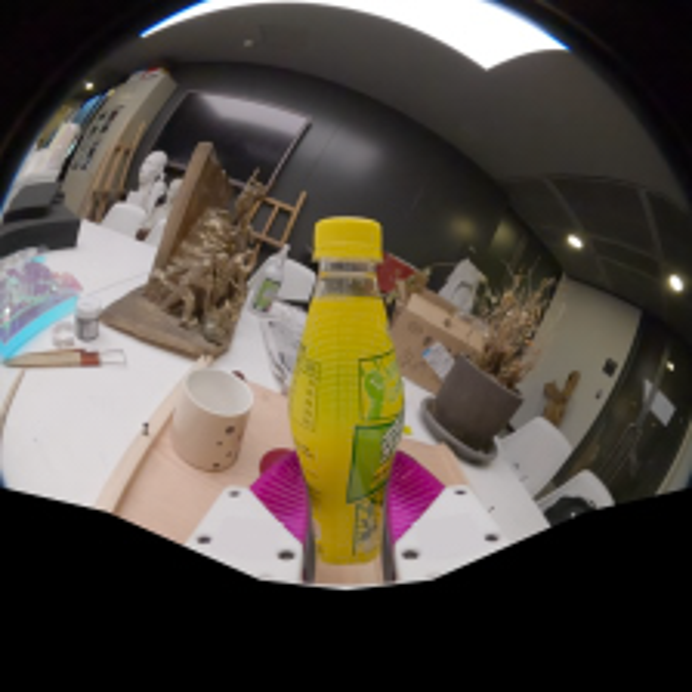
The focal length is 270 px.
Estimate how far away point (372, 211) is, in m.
2.30
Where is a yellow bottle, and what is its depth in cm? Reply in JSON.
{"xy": [347, 393], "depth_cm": 9.9}
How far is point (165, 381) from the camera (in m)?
0.35
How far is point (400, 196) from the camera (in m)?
2.28
